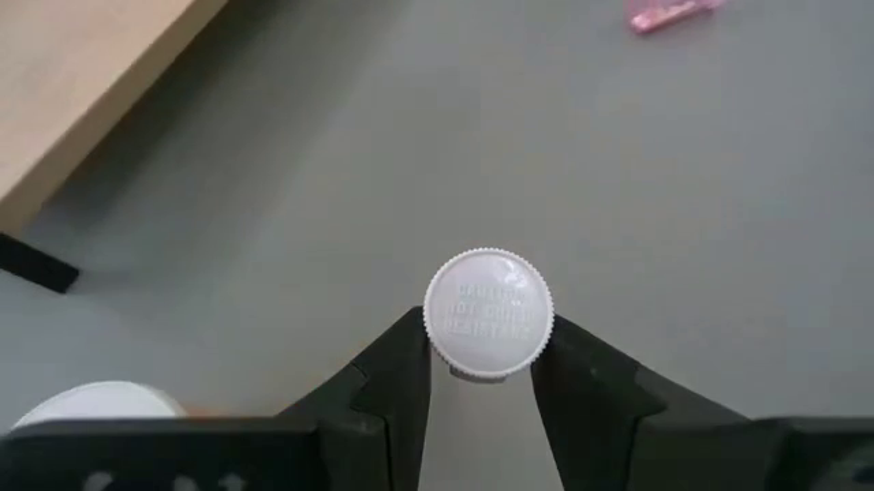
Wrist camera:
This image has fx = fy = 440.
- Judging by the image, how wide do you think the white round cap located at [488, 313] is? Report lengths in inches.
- approx. 1.0 inches
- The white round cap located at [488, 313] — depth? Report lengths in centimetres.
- approx. 8.5 centimetres
